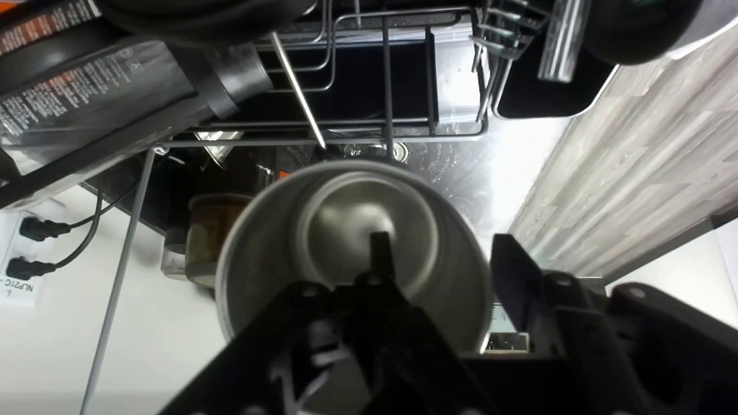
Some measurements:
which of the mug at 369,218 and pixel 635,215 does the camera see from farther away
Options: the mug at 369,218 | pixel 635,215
pixel 635,215
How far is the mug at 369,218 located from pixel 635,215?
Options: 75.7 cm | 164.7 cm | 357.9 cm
357.9 cm
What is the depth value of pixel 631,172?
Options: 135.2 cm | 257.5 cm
257.5 cm
